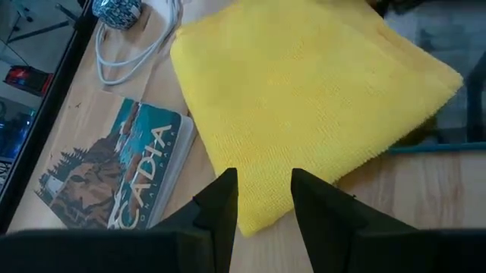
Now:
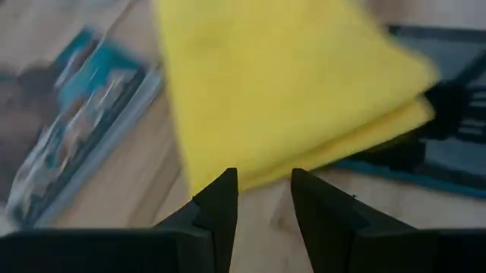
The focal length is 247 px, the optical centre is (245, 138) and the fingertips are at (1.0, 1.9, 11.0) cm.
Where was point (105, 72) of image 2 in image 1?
[149, 130]
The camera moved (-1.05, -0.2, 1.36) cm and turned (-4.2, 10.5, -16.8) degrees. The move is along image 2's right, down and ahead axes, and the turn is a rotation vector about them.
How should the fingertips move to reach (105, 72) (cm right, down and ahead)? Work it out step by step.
In image 1: (149, 130)
Lens distortion: small
With the camera's turn undone = (149, 130) rotated by (4.2, -10.5, 16.8) degrees = (102, 73)
Parallax in x = 102 - 105 = -3 px, too small to triangulate
Estimated depth ≈ 20.3 cm
Right of the camera = (x - centre x) × depth / focal length = (105 - 245) × 20.3 / 247 = -11.5 cm
Down from the camera = (y - centre y) × depth / focal length = (72 - 138) × 20.3 / 247 = -5.4 cm
From the fingertips = (right, down, depth) - fingertips = (-11.5, -5.4, 20.3) - (1.0, 1.9, 11.0) = (-12.5, -7.3, 9.3) cm
Would the fingertips close on that exact spot? no
